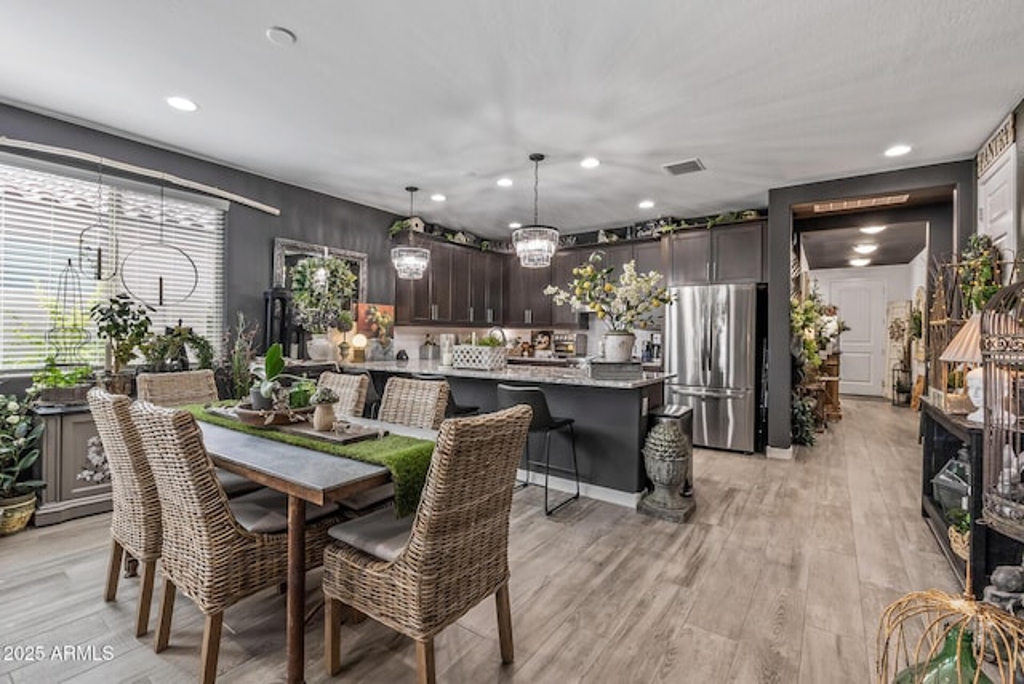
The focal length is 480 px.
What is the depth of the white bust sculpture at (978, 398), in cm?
245.1
